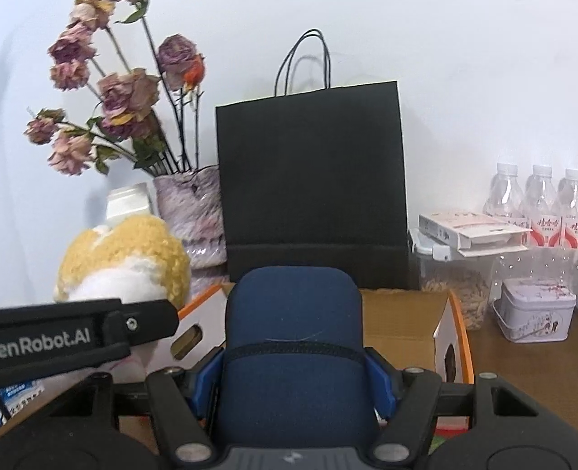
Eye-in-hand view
**Question:** What is the depth value of the spot at (332, 196) (cm)? Spell it out.
**Answer:** forty-two centimetres

**Question:** How far off is the spot at (109, 219) from whoever took this picture (cm)? Spell it out.
**Answer:** forty-six centimetres

**Question:** Estimate the distance that separates the spot at (440, 341) and the spot at (168, 118). Measure in cm. Spell it out.
**Answer:** fifty-two centimetres

**Question:** Which is more close to camera, the spot at (440, 341) or the spot at (151, 145)?
**Answer:** the spot at (440, 341)

**Question:** Range to the spot at (168, 118) (cm)? Spell it out.
**Answer:** fifty-one centimetres

**Question:** Which lies at the greater depth: the spot at (27, 319) or the spot at (563, 226)?
**Answer:** the spot at (563, 226)

**Question:** How far are the spot at (332, 196) and the spot at (151, 145) from each other (cm)? Spell it out.
**Answer:** twenty-seven centimetres

